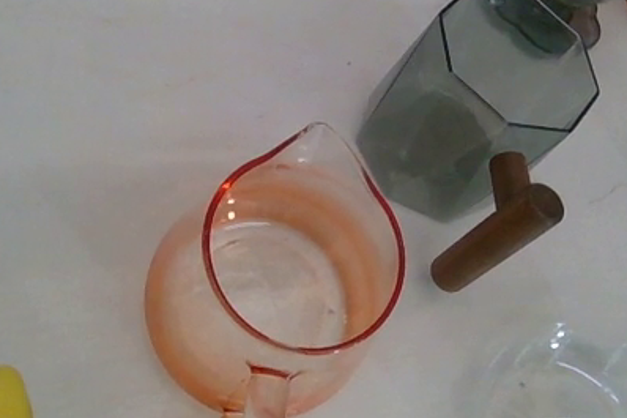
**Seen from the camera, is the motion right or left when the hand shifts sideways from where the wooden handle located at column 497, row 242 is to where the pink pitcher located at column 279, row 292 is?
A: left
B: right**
A

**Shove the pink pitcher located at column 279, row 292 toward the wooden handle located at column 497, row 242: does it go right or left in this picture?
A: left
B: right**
B

